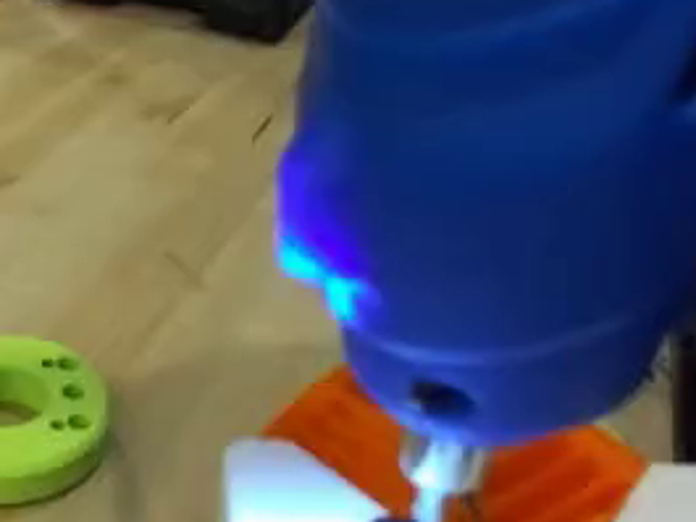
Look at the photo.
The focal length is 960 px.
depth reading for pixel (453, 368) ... 11.9 cm.
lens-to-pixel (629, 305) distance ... 11.5 cm.
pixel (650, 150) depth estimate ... 10.0 cm.
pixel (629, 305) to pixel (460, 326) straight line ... 1.9 cm.
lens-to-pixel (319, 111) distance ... 10.9 cm.
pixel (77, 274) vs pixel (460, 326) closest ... Pixel (460, 326).
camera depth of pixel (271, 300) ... 50.4 cm.
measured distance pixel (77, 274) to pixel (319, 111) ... 40.3 cm.
